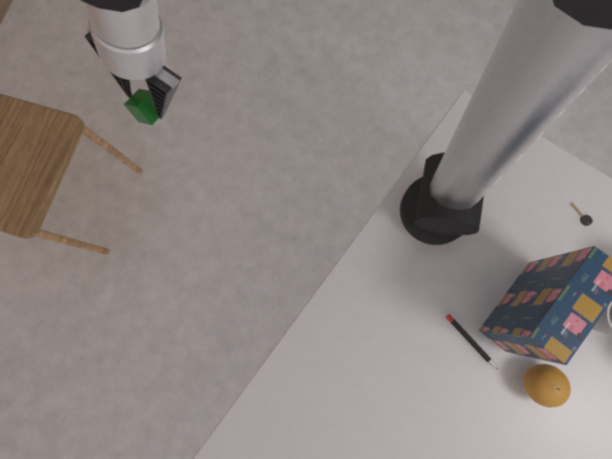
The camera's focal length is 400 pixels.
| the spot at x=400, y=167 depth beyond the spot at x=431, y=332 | 952 millimetres |
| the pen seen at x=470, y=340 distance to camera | 748 millimetres |
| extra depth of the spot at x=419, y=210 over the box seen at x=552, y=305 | 112 millimetres |
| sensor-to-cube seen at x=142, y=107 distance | 592 millimetres |
